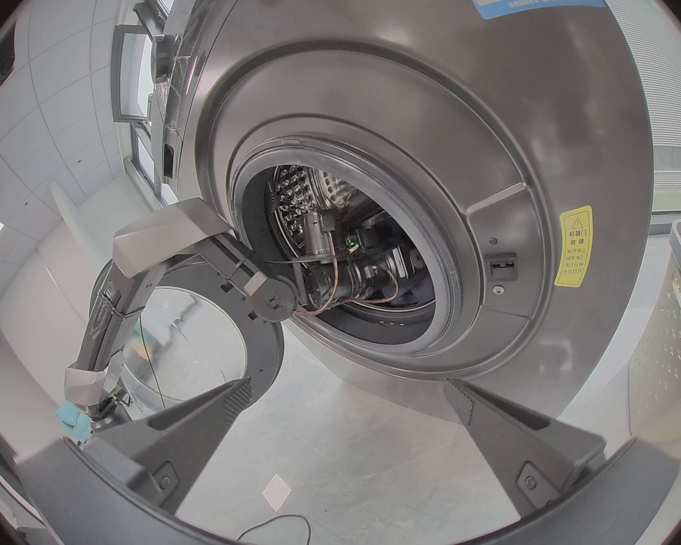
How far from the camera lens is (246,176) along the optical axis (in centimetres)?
20.0

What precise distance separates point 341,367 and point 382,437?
0.219m

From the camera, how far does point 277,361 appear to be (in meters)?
0.430

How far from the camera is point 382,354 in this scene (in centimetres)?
32.7

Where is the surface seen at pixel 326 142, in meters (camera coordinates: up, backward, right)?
(0.090, -0.131, -0.010)

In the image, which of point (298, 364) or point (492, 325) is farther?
point (298, 364)

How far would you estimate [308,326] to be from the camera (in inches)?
17.30

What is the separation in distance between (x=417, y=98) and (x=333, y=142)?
0.064 m

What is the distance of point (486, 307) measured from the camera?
14.9 cm

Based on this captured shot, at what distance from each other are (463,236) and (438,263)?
1.15 inches

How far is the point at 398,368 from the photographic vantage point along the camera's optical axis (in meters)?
0.321

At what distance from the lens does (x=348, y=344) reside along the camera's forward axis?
382 mm

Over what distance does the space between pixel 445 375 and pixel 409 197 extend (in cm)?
25.4

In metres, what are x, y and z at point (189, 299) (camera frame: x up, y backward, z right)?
(-0.049, -0.332, -0.280)

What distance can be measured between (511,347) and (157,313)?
53.5 cm

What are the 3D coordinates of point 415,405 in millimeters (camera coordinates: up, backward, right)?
(-318, -428, 179)

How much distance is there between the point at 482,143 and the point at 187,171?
361 mm

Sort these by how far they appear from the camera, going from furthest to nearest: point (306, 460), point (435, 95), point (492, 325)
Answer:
point (306, 460) → point (492, 325) → point (435, 95)

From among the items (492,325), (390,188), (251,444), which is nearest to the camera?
(390,188)

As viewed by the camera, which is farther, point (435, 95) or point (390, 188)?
point (390, 188)

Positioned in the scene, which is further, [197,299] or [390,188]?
[197,299]

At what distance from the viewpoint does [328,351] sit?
477 millimetres

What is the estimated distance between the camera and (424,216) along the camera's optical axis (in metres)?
0.128
